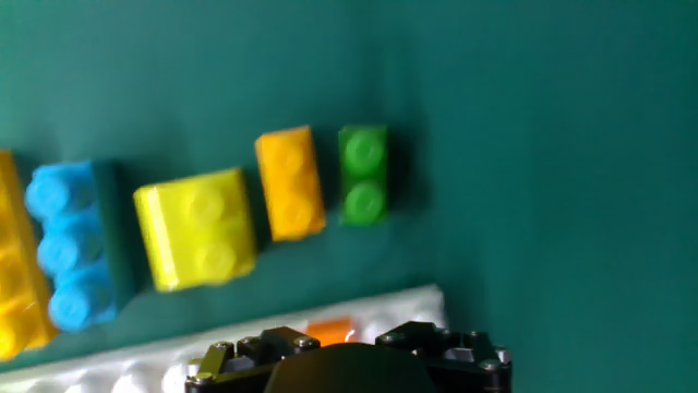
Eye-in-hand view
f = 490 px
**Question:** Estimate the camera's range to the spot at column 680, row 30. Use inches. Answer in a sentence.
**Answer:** The camera sees the spot at column 680, row 30 at a depth of 12.9 in.

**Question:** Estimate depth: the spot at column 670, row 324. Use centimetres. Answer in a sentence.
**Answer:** From where the picture was taken, the spot at column 670, row 324 is about 37.0 cm away.

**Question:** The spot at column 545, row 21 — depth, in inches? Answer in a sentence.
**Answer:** The spot at column 545, row 21 sits 12.7 in from the camera.

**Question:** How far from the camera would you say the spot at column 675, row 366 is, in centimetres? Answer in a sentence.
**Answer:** Relative to the camera, the spot at column 675, row 366 sits at a depth of 37.7 cm.

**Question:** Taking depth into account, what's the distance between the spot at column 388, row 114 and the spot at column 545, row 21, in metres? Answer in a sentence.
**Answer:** Between the spot at column 388, row 114 and the spot at column 545, row 21, the distance is 0.117 m.

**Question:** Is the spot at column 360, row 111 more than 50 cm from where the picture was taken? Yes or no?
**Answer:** No.

